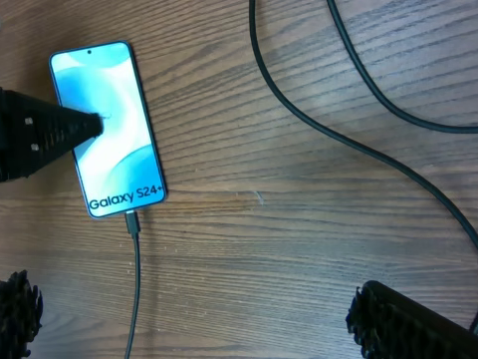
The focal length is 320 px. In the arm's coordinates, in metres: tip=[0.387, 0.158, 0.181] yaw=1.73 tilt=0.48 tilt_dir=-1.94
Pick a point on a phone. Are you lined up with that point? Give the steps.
Phone: pixel (94, 70)
Spot straight below the gripper: (298, 180)
Gap right in the image ≈ -0.189 m
Gap up in the image ≈ 0.093 m
Image right, in the arm's axes = (cos(yaw), sin(yaw)) = (cos(1.73), sin(1.73)) = (-0.159, 0.987)
Image up, in the arm's axes = (-sin(yaw), cos(yaw)) = (-0.987, -0.159)
Move = gap right × image right + gap up × image up = -0.189 × (-0.159, 0.987) + 0.093 × (-0.987, -0.159) = (-0.062, -0.201) m
New position = tip + move = (0.387, 0.158) + (-0.062, -0.201) = (0.325, -0.043) m
Distance to move = √((-0.062)² + (-0.201)²) = 0.210 m
Lined up (within 0.02 m)? 0.210 ≥ 0.02, so no
